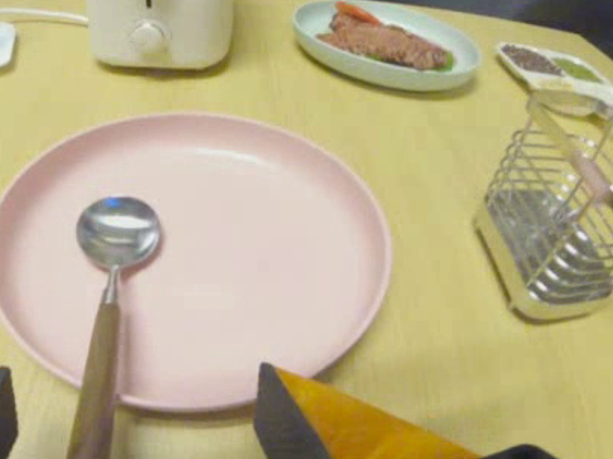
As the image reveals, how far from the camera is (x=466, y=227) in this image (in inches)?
13.15

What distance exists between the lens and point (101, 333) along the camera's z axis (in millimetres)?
182

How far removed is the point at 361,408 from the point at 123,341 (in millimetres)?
136

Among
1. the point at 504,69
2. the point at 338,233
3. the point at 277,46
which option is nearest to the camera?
the point at 338,233

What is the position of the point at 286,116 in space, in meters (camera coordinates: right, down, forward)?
(-0.014, -0.107, 0.406)

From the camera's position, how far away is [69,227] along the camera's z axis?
0.853 feet

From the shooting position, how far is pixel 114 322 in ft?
0.631

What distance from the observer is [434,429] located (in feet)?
0.721

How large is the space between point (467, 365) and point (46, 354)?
0.684ft

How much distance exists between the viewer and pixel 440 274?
0.298 metres

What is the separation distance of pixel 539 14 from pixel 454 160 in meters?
0.626

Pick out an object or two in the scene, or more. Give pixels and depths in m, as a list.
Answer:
- pink plate (273, 254): 0.278 m

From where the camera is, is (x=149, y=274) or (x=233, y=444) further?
(x=149, y=274)

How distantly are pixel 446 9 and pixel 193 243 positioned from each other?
2.461 feet

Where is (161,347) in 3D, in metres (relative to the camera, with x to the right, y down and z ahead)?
(-0.065, 0.065, 0.222)

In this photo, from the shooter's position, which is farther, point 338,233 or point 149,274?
point 338,233

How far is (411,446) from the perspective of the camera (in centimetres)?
10.9

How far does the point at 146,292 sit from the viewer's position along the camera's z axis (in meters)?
0.244
